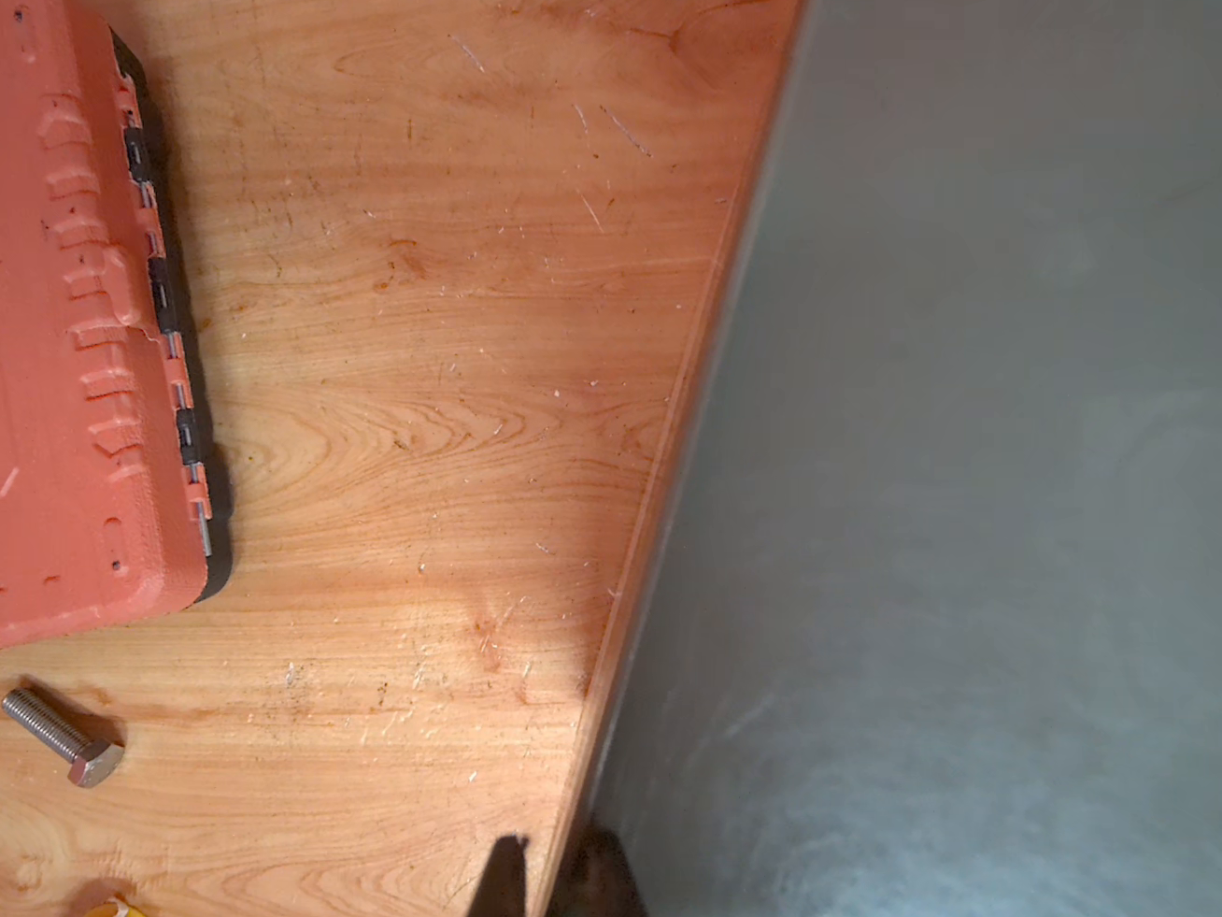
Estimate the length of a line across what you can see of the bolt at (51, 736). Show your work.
Actual size: about 6.5 cm
Edges: (2, 705), (109, 773)
Size in the image = sqrt((109 - 2)^2 + (773 - 705)^2) = 127 px
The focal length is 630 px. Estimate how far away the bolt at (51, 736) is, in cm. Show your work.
Depth = focal length * actual size / size in the image = 630 * 6.5 / 127 = 32.2 cm
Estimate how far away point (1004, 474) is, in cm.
8.8
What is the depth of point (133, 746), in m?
0.327
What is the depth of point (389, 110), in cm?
30.7
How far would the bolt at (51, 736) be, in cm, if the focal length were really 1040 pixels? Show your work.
Depth = focal length * actual size / size in the image = 1040 * 6.5 / 127 = 53.2 cm
